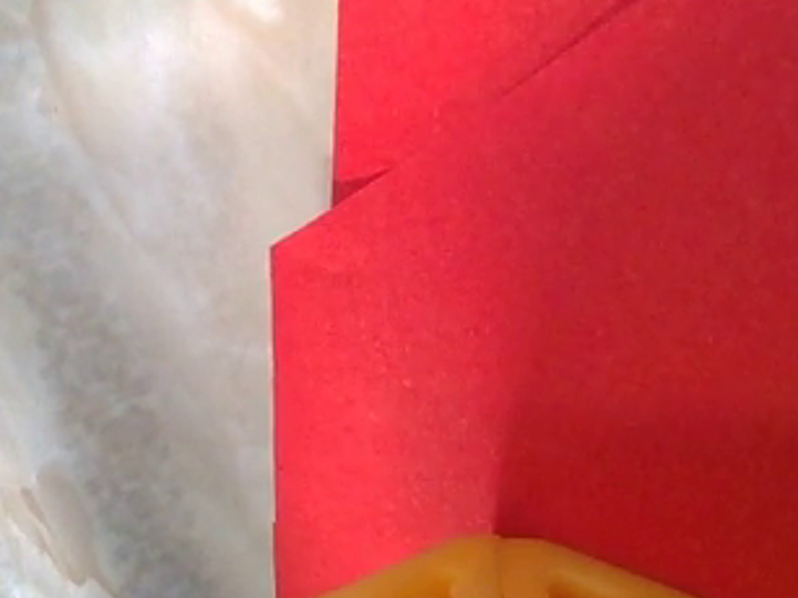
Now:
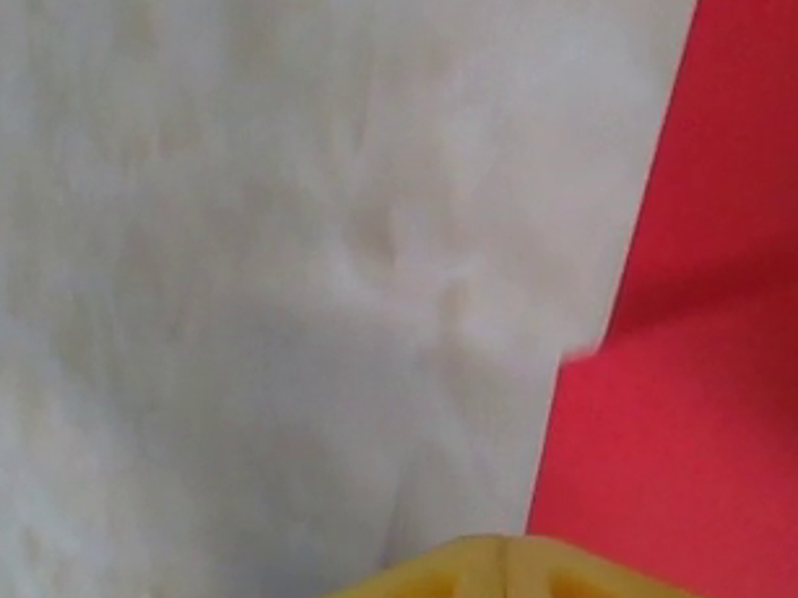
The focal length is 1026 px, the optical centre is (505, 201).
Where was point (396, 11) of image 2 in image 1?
out of view
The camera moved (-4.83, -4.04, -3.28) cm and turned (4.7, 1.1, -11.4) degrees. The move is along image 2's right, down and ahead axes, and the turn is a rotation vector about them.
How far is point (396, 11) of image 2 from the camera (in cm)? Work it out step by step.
In image 1: out of view, so can't triangulate
Depth ≈ 16.7 cm
